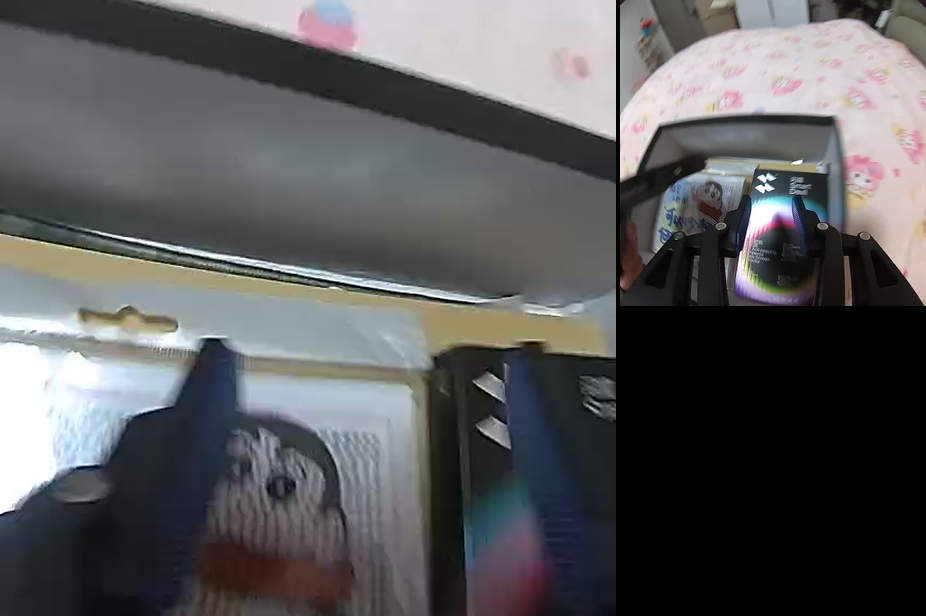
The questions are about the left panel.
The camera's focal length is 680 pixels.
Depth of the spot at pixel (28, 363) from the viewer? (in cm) Around 16.7 centimetres
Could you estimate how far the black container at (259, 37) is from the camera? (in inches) Around 5.7 inches
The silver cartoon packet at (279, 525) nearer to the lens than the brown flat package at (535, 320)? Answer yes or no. Yes
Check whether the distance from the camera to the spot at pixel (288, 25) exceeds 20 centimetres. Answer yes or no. Yes
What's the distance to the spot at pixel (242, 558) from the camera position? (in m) Around 0.169 metres
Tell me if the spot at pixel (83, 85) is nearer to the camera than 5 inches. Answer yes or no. No
